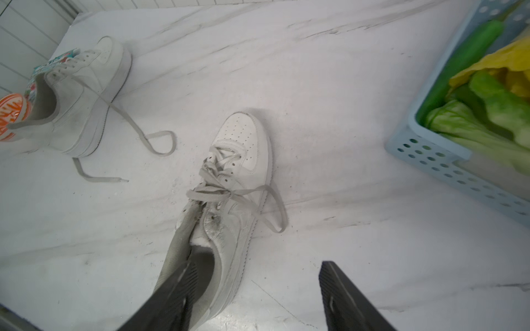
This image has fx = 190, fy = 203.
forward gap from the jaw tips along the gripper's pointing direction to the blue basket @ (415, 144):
156 mm
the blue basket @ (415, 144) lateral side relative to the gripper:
right
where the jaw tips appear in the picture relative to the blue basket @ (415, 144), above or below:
below
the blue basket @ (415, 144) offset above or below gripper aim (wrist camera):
up: 8 mm
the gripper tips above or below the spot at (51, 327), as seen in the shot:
above
